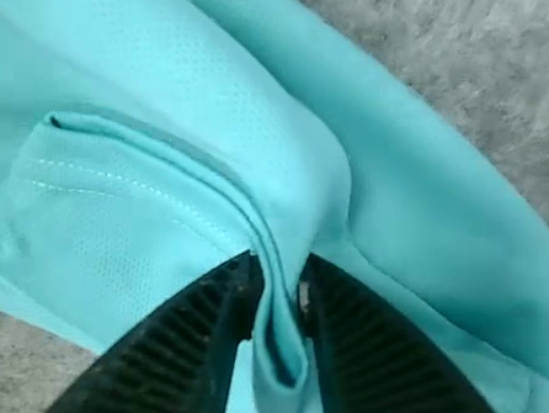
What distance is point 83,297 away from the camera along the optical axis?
169 mm

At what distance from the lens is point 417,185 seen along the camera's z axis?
14.9cm

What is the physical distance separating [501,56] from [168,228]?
0.333 feet

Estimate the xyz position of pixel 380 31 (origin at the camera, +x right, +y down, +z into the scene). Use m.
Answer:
(0.028, -0.046, 0.143)

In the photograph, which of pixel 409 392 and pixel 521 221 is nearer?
pixel 409 392

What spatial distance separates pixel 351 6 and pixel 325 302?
76 millimetres

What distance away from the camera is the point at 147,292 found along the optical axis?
16.6cm

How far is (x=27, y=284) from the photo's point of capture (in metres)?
0.171

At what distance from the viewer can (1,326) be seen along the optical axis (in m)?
0.193

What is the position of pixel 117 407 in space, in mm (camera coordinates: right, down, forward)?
(-24, 30, 87)

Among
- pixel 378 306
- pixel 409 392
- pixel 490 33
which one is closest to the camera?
pixel 409 392

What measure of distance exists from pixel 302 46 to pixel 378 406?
0.087 meters

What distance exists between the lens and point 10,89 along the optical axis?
148 millimetres

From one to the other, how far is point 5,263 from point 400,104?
4.81 inches

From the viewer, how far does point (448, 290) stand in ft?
0.517

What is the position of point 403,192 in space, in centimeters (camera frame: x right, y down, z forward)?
(3.5, -0.4, 15.1)

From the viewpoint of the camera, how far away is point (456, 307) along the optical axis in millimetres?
159

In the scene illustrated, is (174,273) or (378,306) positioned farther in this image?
(174,273)

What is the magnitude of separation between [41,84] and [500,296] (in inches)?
5.35

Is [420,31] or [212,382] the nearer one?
[212,382]

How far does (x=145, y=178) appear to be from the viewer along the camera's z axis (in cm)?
15.3

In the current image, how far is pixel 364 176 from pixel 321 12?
44 millimetres

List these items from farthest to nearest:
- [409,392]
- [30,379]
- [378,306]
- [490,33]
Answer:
[30,379] → [490,33] → [378,306] → [409,392]
